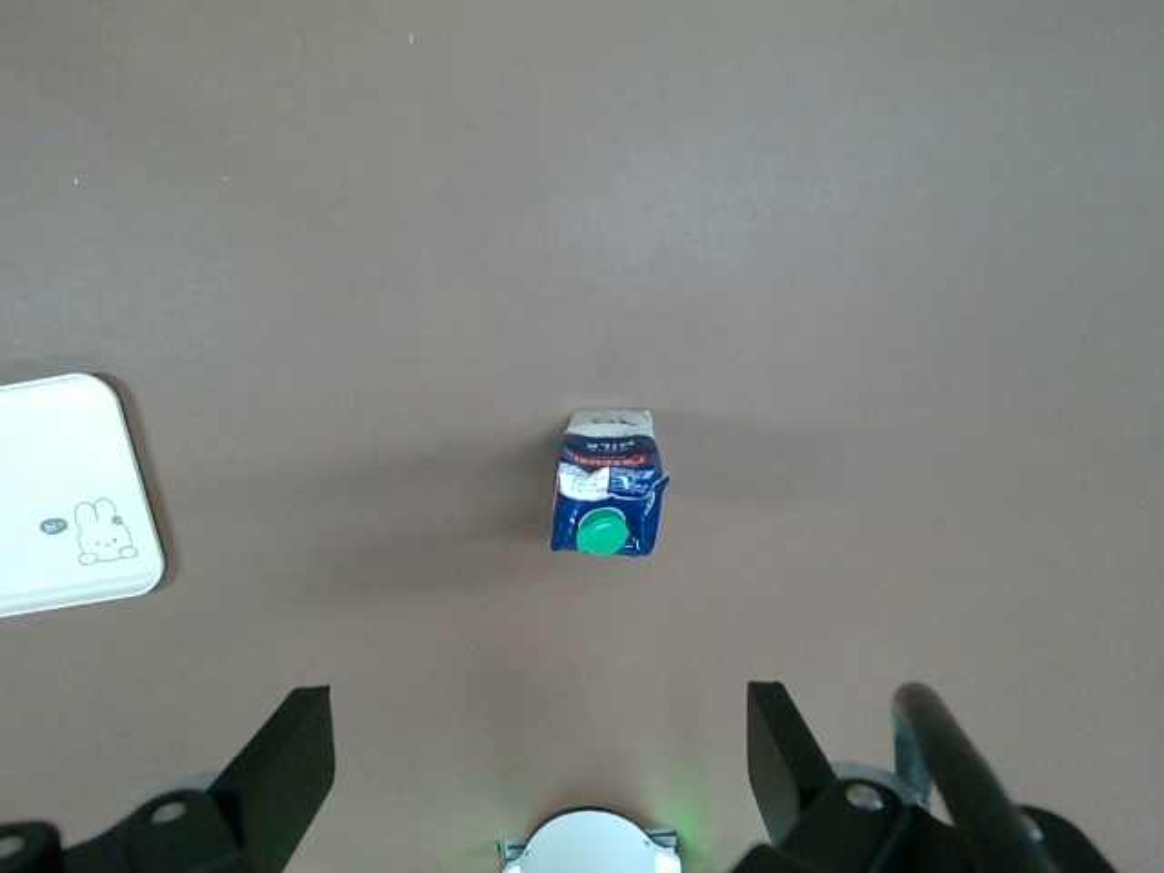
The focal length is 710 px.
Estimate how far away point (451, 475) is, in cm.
66.5
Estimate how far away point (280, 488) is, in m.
0.671
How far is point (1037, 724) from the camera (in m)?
0.702
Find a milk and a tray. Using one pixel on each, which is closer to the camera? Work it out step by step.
Milk: pixel (610, 491), depth: about 45.9 cm
Tray: pixel (71, 491), depth: about 66.9 cm
Depths: 45.9 < 66.9
Answer: milk
